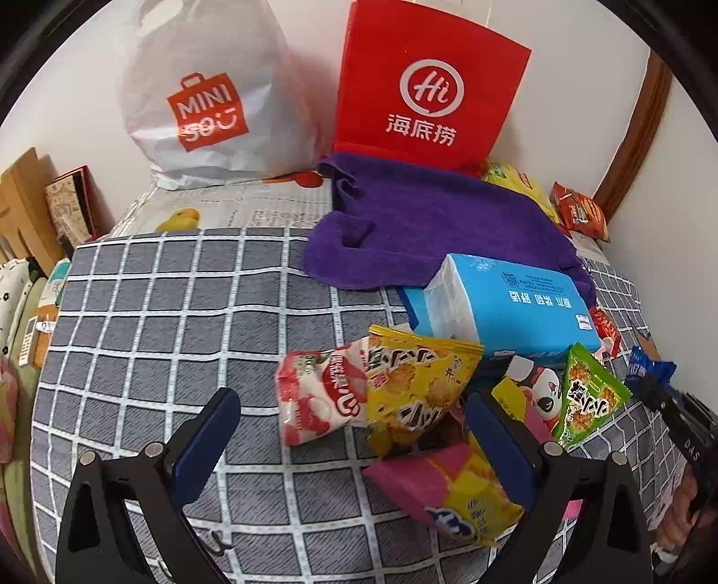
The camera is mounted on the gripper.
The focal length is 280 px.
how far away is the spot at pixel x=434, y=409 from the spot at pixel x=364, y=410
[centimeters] 4.9 cm.
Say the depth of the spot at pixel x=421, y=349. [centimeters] 15.0 cm.
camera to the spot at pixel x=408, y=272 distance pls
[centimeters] 22.0 cm.
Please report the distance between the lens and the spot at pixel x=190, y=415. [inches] 6.0 in.
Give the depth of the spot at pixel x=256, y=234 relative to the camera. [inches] 9.6 in.
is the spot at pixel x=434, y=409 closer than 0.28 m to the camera Yep.
